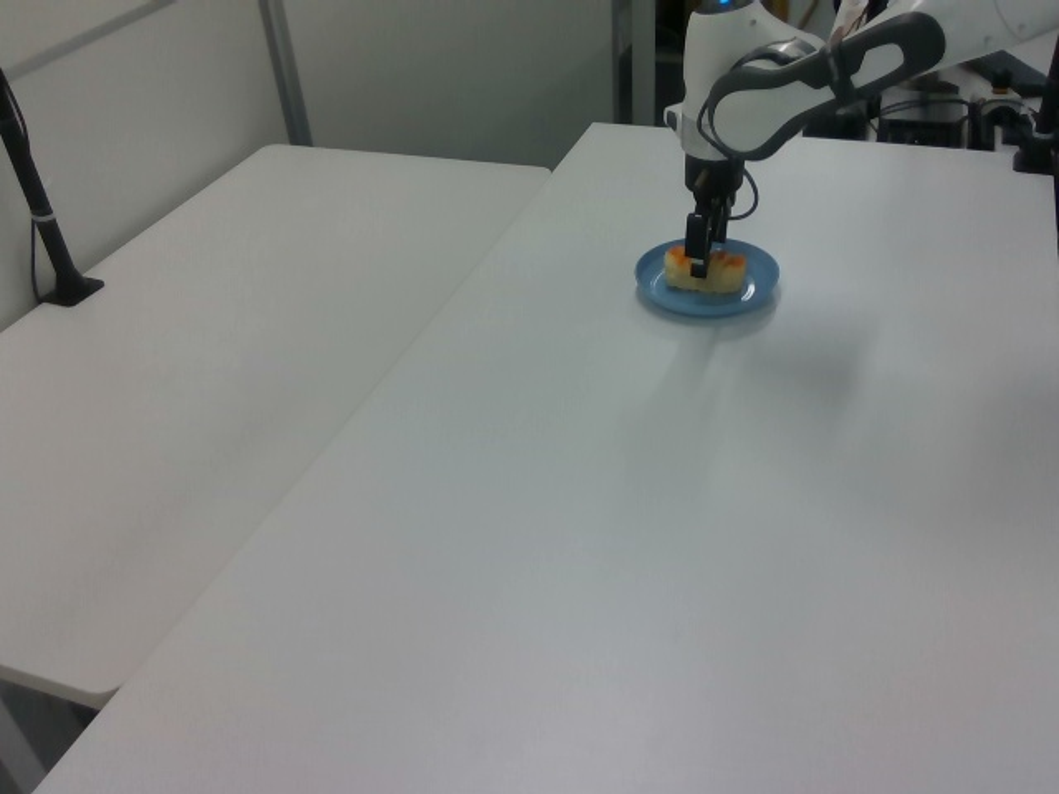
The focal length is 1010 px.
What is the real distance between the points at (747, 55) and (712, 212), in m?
0.207
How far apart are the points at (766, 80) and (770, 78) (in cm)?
0.4
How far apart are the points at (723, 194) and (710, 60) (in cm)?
18.0
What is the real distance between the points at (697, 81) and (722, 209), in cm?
18.3
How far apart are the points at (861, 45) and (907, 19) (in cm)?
4.7
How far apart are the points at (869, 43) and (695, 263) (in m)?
0.399
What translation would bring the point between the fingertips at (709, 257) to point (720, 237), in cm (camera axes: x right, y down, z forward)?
2.0, -3.1, 2.4
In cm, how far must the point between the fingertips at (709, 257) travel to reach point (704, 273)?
5.2
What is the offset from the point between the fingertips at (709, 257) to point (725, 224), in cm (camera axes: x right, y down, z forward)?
2.4, -4.7, 0.8
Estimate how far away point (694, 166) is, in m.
1.264
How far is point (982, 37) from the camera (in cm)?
95.9
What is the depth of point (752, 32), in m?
1.134
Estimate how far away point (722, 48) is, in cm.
114.5
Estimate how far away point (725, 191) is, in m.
1.272
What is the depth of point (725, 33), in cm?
113.6
